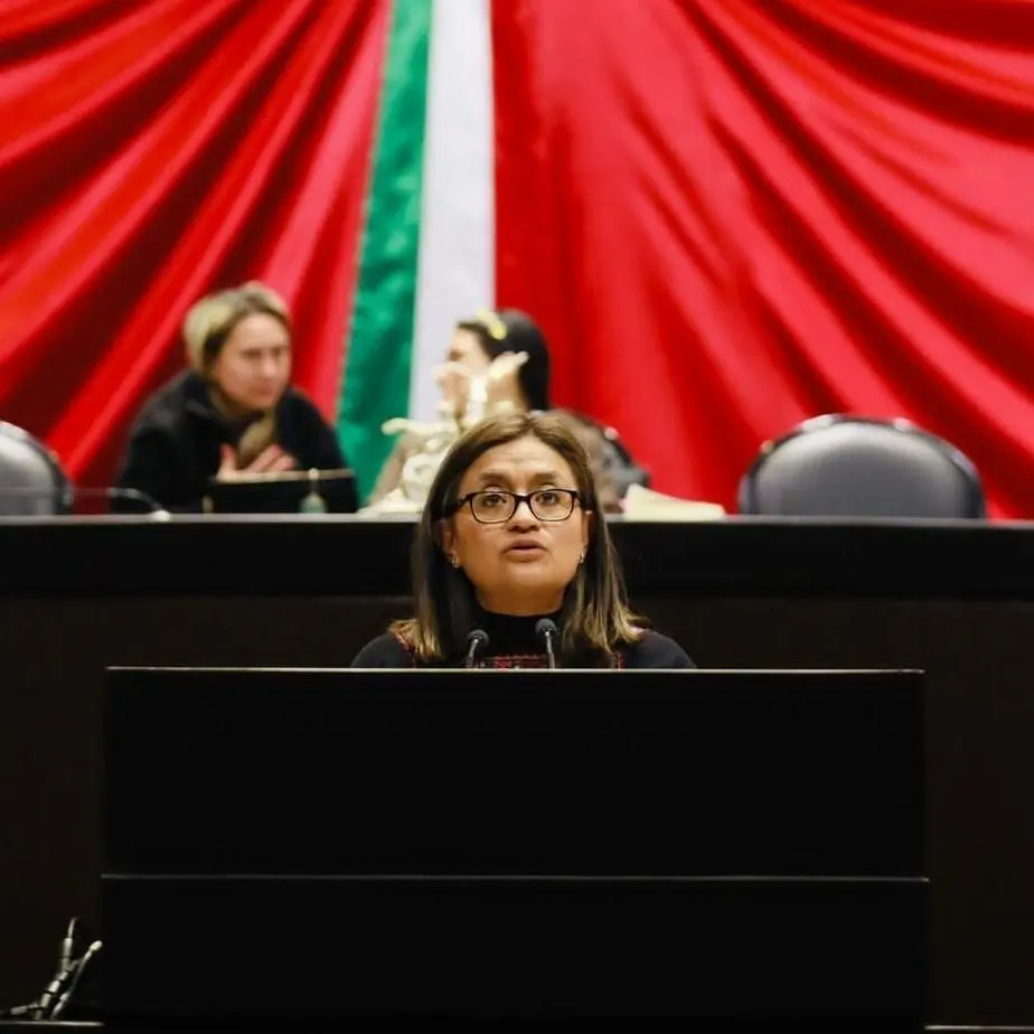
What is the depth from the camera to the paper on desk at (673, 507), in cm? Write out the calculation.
Edges: (621, 504), (723, 508)
Real size across the line of sight ≈ 14.5 cm
Apparent size = sqrt((723 - 621)^2 + (508 - 504)^2) = 102 px
Focal length ≈ 4110 px
Distance from the camera = focal length * real size / apparent size = 4110 * 14.5 / 102 = 584.3 cm
